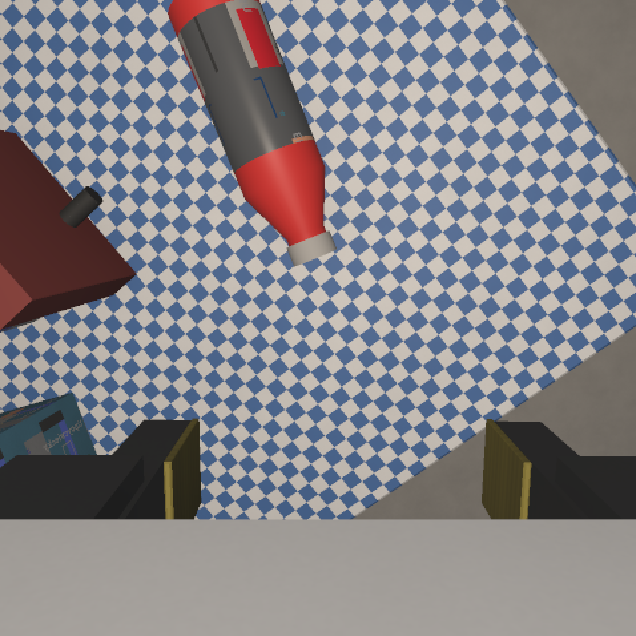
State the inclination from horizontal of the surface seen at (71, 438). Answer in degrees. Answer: ~90°
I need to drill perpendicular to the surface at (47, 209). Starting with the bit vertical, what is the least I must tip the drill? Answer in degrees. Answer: ~90°
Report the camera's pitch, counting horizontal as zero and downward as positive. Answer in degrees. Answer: ~78°
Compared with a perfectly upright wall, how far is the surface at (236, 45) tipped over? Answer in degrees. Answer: ~74°
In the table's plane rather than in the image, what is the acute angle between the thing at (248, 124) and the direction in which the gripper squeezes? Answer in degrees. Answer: ~67°
